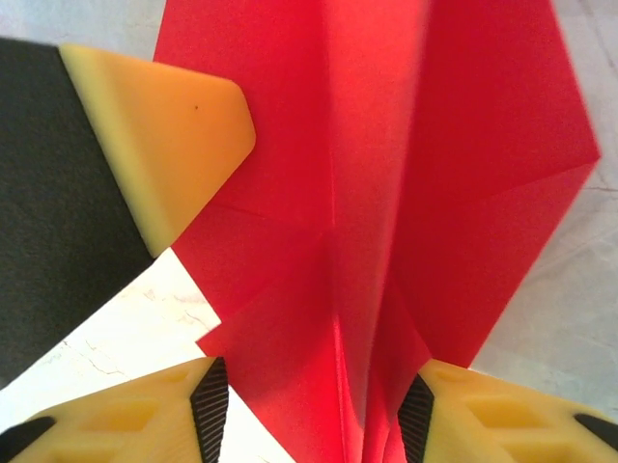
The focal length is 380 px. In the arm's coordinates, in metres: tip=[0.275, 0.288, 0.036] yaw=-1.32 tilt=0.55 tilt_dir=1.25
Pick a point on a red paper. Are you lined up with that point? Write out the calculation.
Red paper: at (423, 154)
Where the gripper would land: (332, 352)
Error right in the image ≈ 0.023 m
Error up in the image ≈ 0.053 m
Image right, in the arm's axes = (cos(yaw), sin(yaw)) = (cos(-1.32), sin(-1.32)) = (0.248, -0.969)
Image up, in the arm's axes = (-sin(yaw), cos(yaw)) = (0.969, 0.248)
Move = error right × image right + error up × image up = 0.023 × (0.248, -0.969) + 0.053 × (0.969, 0.248) = (0.057, -0.009) m
Target = tip + move = (0.275, 0.288) + (0.057, -0.009) = (0.332, 0.279) m
Length of the move = √(0.057² + (-0.009)²) = 0.058 m
Lined up (within 0.02 m)? 0.058 ≥ 0.02, so no
